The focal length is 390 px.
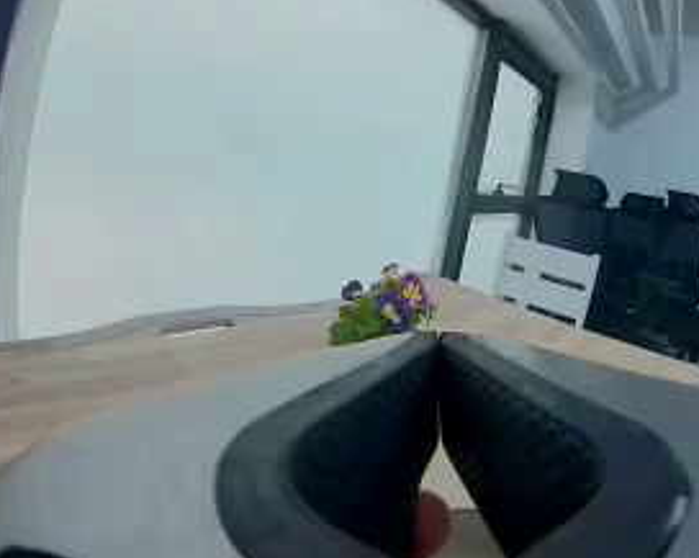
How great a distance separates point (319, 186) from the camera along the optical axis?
1.20m

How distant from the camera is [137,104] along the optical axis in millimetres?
769

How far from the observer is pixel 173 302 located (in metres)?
1.04

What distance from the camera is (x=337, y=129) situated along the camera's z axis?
1158 mm

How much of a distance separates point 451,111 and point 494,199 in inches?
24.63

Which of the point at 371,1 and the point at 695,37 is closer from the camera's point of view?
the point at 371,1

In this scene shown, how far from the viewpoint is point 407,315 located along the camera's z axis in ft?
1.75

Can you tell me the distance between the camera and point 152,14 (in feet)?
2.27

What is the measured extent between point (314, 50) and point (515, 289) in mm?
1107

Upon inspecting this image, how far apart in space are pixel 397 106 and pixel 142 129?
2.817ft

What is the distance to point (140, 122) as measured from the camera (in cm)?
79.2

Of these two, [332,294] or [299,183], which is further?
[332,294]

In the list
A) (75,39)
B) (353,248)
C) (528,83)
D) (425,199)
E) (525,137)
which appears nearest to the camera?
(75,39)

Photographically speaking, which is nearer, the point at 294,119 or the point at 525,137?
the point at 294,119

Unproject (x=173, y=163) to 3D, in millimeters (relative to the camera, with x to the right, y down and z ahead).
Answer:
(-427, -252, 883)

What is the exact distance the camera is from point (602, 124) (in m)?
2.44

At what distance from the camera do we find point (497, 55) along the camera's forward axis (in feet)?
4.79

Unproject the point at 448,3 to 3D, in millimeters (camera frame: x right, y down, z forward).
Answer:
(368, -1077, 1230)

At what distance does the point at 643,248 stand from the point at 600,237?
71.2cm

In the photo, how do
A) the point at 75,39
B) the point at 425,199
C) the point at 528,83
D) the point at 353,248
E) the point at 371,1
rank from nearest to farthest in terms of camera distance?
the point at 75,39, the point at 371,1, the point at 353,248, the point at 425,199, the point at 528,83

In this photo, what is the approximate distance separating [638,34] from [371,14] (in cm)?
166.1

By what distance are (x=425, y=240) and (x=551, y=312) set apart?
24.54 inches

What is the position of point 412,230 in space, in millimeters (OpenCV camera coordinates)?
(262, -199, 1619)
